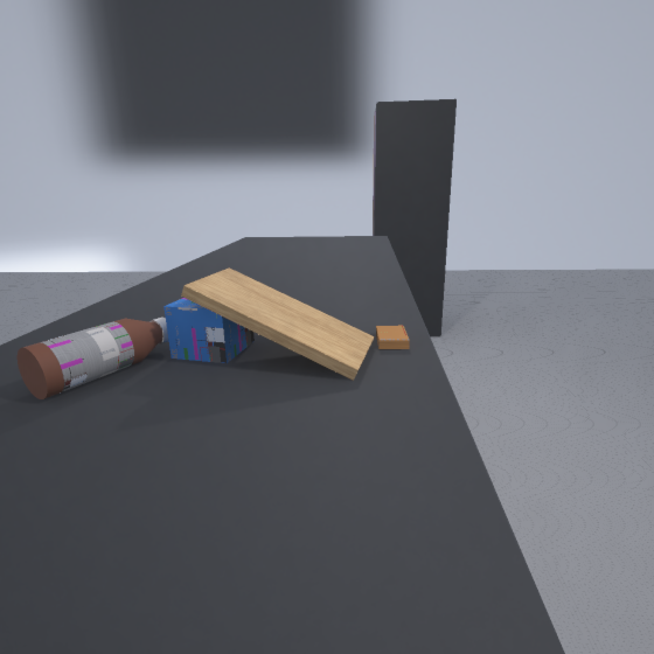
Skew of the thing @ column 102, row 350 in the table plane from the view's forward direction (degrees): 33 deg
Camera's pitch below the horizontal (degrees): 18 deg
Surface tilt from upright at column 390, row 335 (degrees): 88 deg
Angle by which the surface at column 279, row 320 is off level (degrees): 23 deg
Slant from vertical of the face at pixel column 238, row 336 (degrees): 0 deg
